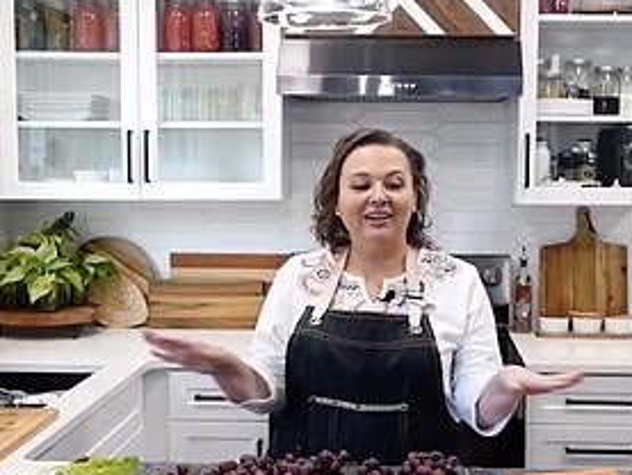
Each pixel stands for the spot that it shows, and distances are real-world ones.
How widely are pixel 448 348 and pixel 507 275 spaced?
1.66m

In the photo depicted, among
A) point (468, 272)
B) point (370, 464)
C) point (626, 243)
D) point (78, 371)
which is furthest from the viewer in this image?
point (626, 243)

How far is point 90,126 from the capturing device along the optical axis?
4292 millimetres

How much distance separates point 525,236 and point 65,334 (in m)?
1.75

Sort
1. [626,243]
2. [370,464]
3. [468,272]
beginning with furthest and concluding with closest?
[626,243], [468,272], [370,464]

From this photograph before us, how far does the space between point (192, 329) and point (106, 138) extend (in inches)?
30.7

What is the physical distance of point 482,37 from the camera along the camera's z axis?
402 centimetres

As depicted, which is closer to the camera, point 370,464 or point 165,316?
point 370,464

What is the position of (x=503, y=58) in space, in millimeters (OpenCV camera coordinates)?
(634, -605, 3962)

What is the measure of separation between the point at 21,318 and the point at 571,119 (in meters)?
2.07

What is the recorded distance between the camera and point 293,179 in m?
4.52

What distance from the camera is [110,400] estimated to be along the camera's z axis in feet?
11.2

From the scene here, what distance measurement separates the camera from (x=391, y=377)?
279 cm

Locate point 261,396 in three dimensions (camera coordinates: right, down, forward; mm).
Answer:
(-129, 375, 2762)

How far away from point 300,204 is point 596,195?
3.73 feet

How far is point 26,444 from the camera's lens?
271 cm

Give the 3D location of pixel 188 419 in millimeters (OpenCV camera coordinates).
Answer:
(-431, 613, 3958)

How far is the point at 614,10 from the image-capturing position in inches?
161

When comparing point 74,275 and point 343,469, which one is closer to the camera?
point 343,469

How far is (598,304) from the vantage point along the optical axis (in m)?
4.39

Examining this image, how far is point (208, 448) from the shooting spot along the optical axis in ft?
13.0

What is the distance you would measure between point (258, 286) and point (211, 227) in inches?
12.6

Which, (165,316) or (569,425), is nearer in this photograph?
(569,425)
